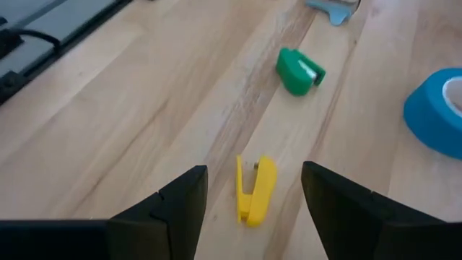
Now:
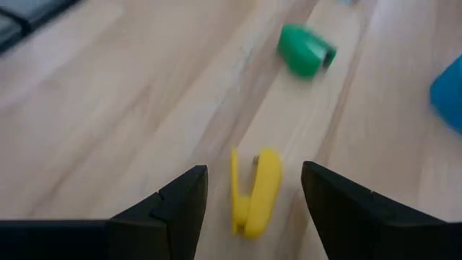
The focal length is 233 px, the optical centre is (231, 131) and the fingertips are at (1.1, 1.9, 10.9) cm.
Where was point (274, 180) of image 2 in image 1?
[271, 181]
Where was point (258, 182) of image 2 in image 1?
[258, 183]
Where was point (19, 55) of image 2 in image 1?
[53, 71]
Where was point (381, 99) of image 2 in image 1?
[363, 112]
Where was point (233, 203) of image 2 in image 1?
[238, 200]
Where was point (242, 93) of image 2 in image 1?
[245, 107]
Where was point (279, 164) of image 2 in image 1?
[275, 168]
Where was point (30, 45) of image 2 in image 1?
[62, 62]
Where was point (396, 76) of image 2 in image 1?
[376, 93]
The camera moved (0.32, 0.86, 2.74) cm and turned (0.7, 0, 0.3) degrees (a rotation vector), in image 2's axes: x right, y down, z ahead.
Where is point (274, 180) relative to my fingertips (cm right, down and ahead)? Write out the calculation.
Same point in image 1: (271, 181)
Lens distortion: small
Corrected for the turn = (271, 181) rotated by (-0.7, 0, -0.3) degrees = (271, 184)
Parallax in y = 184 − 180 = 4 px, too small to triangulate
Depth by eye ≈ 10.6 cm
Right of the camera = (x − centre x) × depth / focal length = (274 − 231) × 10.6 / 233 = 2.0 cm
Down from the camera = (y − centre y) × depth / focal length = (180 − 131) × 10.6 / 233 = 2.2 cm
From the fingertips = (right, down, depth) − fingertips = (2.0, 2.2, 10.6) − (1.1, 1.9, 10.9) = (0.9, 0.3, -0.3) cm
Would closing now pinch that exact spot? yes
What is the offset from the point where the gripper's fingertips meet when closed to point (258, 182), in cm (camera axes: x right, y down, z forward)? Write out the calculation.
Same point in image 1: (258, 183)
Lens distortion: small
Corrected for the turn = (258, 183) rotated by (-0.7, 0, -0.3) degrees = (258, 186)
Parallax in y = 186 − 182 = 4 px, too small to triangulate
Depth by eye ≈ 10.4 cm
Right of the camera = (x − centre x) × depth / focal length = (258 − 231) × 10.4 / 233 = 1.2 cm
Down from the camera = (y − centre y) × depth / focal length = (182 − 131) × 10.4 / 233 = 2.3 cm
From the fingertips = (right, down, depth) − fingertips = (1.2, 2.3, 10.4) − (1.1, 1.9, 10.9) = (0.1, 0.4, -0.5) cm
Would closing now pinch that exact spot? yes
